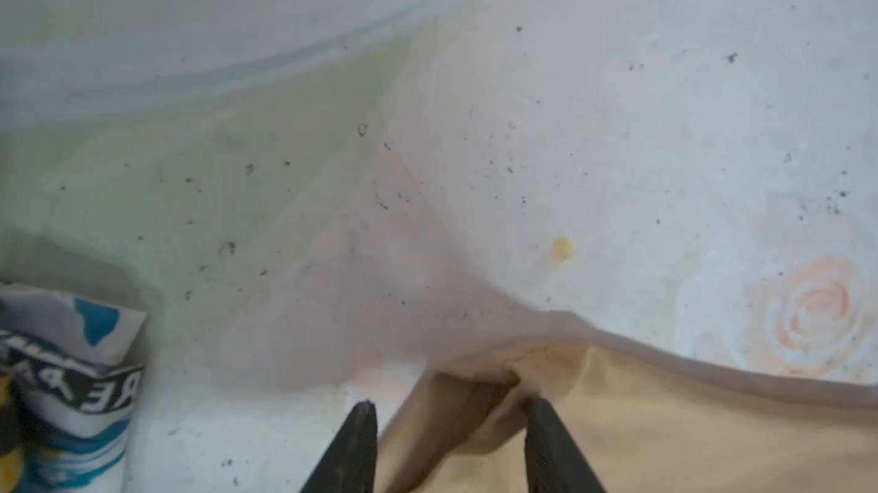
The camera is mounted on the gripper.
Question: how far left-right is the tan cloth at (x=745, y=483) relative to the hand
[millimeters] Reply in plain English.
Answer: The TCP must translate sideways to align with the tan cloth at (x=745, y=483), by 91 millimetres right.

Question: If the end effector travels 30 millimetres straight along where it's pointed, does it stop short of the tan cloth at (x=745, y=483)?
Answer: no

Question: Homework: given the wrist camera view, must the robot's hand move up or down to point directly at the tan cloth at (x=745, y=483)? Reply in plain English.
Answer: Going by the hand-eye camera, the hand must shift toward the tan cloth at (x=745, y=483) down.

